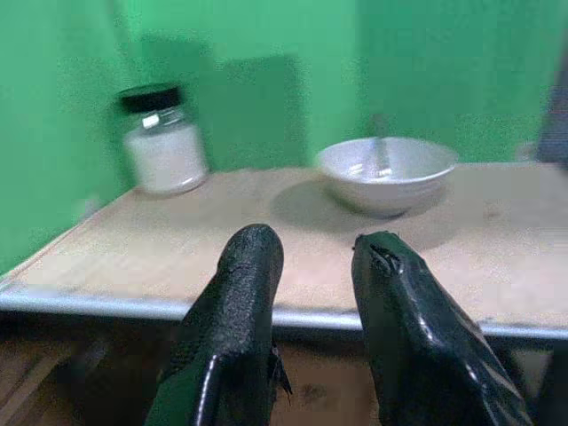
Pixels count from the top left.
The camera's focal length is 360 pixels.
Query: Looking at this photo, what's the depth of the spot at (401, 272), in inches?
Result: about 2.8 inches
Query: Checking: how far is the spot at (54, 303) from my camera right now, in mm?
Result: about 355 millimeters
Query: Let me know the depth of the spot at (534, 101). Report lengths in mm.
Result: about 474 millimeters
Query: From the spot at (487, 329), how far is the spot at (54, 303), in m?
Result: about 0.390 meters
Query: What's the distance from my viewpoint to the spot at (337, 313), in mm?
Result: about 299 millimeters
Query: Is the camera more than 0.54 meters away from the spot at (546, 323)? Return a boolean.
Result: false
